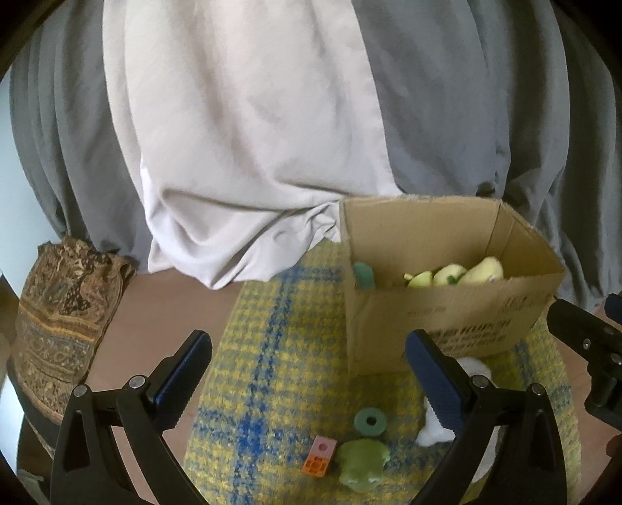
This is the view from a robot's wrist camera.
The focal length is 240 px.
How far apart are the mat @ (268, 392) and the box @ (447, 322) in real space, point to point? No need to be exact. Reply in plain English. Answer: 8 inches or so.
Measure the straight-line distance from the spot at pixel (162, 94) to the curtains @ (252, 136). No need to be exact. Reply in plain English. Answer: Around 6 inches.
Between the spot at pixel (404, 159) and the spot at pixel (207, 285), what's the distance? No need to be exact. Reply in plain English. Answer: About 16 inches.
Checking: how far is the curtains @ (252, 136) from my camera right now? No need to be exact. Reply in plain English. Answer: It's about 12 inches away.
